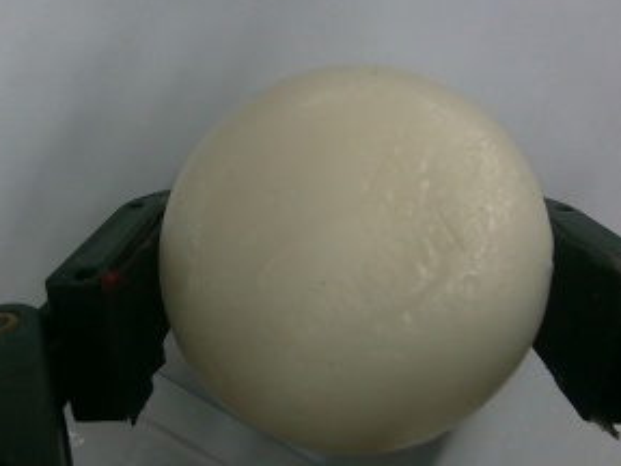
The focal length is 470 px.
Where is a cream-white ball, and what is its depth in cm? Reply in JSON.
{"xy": [354, 240], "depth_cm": 6.6}
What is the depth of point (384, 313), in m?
0.07
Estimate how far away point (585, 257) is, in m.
0.07
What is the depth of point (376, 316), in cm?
6.5
